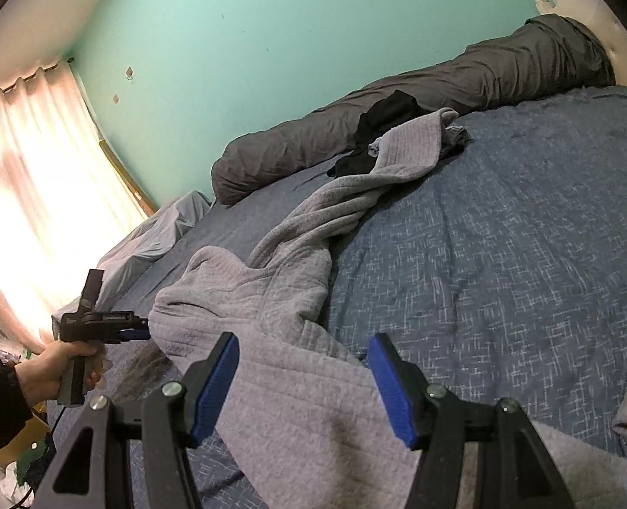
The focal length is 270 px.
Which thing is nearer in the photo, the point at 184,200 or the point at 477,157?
the point at 477,157

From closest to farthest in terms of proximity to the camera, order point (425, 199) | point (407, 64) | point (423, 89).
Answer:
point (425, 199) → point (423, 89) → point (407, 64)

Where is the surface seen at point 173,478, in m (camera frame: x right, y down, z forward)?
(-0.031, 0.049, 0.037)

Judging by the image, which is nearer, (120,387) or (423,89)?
(120,387)

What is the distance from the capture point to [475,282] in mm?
207

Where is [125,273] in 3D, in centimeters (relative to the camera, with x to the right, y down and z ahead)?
(-77.4, 6.6, 90.0)

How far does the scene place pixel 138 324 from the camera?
12.65 inches

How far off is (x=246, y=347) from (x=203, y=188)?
157.4 centimetres

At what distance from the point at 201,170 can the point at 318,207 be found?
137.3 centimetres

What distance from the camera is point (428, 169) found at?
1.379 ft

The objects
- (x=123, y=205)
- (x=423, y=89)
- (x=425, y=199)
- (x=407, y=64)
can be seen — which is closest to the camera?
(x=425, y=199)

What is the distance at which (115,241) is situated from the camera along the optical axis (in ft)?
4.867

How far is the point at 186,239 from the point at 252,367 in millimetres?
1011

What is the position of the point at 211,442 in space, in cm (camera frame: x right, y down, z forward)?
(-9.9, 18.3, 19.8)

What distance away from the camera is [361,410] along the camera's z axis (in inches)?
5.51

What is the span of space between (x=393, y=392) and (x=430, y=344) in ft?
0.418

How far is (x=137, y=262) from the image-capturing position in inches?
37.72

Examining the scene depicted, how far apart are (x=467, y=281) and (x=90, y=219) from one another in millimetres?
2038

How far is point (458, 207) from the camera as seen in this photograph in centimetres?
31.4

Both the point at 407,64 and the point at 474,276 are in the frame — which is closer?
the point at 474,276

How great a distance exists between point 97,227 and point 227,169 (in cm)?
119.9

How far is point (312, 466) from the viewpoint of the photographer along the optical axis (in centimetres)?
12.1

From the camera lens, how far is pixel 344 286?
29.9 centimetres
